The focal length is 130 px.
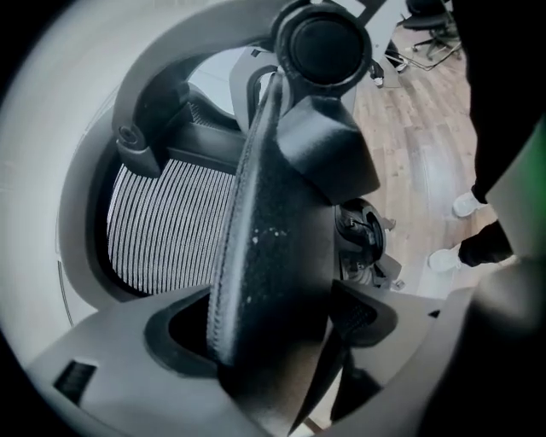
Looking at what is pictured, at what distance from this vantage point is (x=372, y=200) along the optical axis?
821 millimetres

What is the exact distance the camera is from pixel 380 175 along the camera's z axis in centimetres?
79.1
